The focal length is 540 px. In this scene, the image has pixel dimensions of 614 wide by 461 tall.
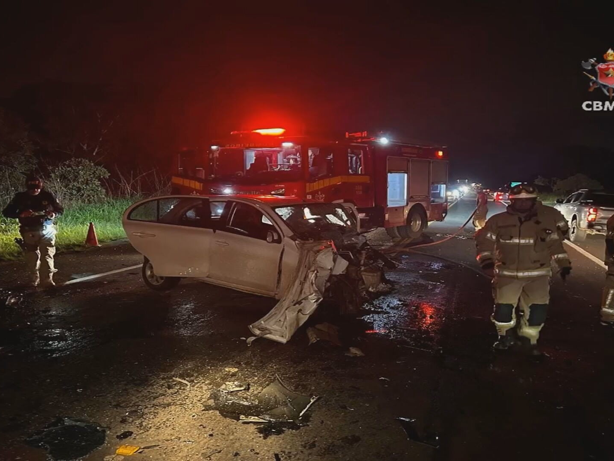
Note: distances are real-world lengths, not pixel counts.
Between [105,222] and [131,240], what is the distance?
347 inches

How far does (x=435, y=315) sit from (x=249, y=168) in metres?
6.36

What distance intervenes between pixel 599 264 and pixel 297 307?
7.57 meters

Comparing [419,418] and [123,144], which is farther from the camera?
[123,144]

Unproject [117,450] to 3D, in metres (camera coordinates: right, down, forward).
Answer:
(-1.12, 1.30, 3.20)

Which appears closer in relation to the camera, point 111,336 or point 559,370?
point 559,370

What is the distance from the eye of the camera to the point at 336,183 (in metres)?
11.3

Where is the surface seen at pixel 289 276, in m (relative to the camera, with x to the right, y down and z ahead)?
(-0.18, 0.50, 5.79)

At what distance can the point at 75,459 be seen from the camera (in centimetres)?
311

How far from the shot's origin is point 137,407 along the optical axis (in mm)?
3796

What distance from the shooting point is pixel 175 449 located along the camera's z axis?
3227mm

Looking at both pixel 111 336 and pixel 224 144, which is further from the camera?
pixel 224 144

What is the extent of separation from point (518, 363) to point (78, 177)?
1672 cm

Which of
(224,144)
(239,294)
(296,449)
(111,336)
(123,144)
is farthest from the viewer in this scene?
(123,144)

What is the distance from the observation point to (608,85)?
20215mm

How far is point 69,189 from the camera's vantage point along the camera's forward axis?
18.0 meters

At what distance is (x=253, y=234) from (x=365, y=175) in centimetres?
633

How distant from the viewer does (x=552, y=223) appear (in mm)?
4596

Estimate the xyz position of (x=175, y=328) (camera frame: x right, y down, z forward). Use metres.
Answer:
(-1.37, 1.03, 5.68)

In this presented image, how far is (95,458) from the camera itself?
3.11m

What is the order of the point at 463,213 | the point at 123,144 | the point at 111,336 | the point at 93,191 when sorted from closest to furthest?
the point at 111,336 < the point at 93,191 < the point at 463,213 < the point at 123,144

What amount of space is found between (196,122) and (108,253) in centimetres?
2285

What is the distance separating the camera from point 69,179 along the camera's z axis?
18113 millimetres
